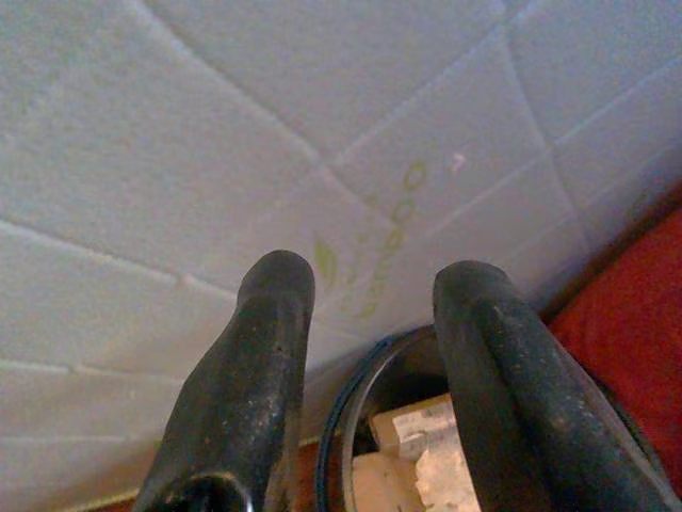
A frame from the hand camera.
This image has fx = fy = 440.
Please compare pixel column 10, row 319 and pixel column 208, row 86 and say which is nearer to the camera. pixel column 208, row 86
Let me know the depth of pixel column 222, row 337. 2.8 inches
does pixel column 222, row 372 exceed 5 inches in distance from the camera
Yes or no? no
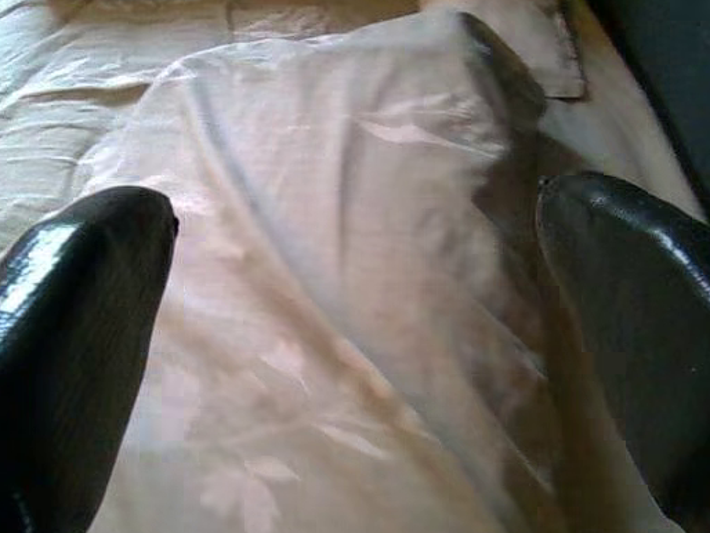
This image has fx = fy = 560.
Please compare pixel column 300, row 269 and pixel column 100, row 420 and say which is nearer to the camera. pixel column 100, row 420
Let me know the depth of pixel column 166, row 374. 11.9 inches
does pixel column 540, row 492 exceed 20 inches in distance from the camera
Yes or no? no
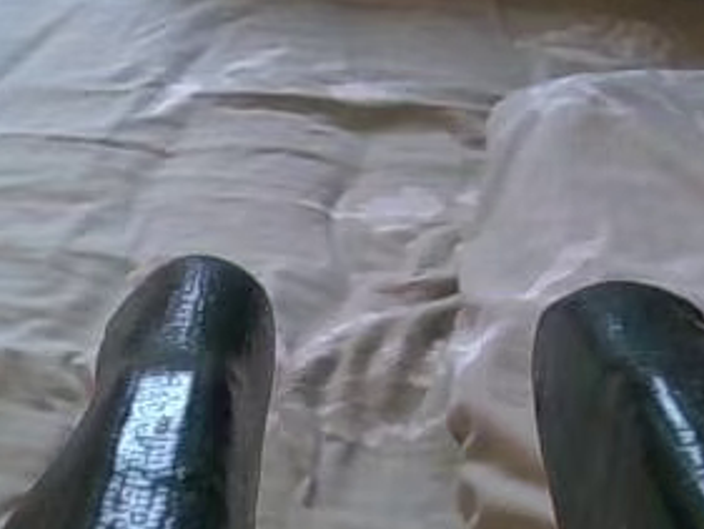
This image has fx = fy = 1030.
Please compare pixel column 690, row 417 and pixel column 635, row 196 and say which is nearer to the camera. pixel column 690, row 417
Let me know the depth of pixel column 650, row 126. 24.1 inches
does pixel column 16, row 447 exceed 30 inches in distance from the camera
Yes or no? no
